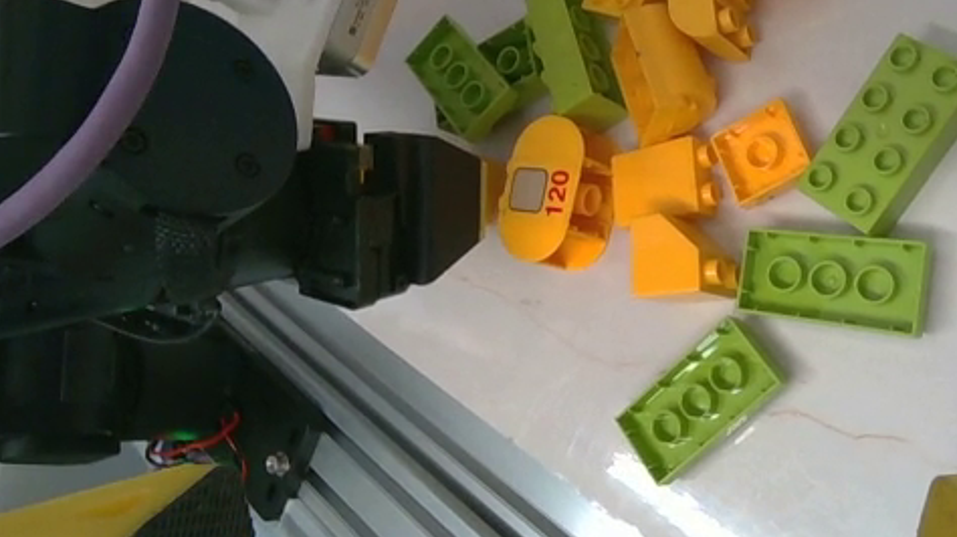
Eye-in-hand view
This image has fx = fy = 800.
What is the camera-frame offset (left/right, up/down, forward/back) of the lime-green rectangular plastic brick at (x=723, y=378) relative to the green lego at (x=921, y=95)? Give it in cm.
left 6 / down 10 / forward 4
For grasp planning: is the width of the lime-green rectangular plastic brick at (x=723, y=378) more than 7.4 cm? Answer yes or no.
No.
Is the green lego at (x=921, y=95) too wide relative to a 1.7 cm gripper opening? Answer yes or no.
Yes.
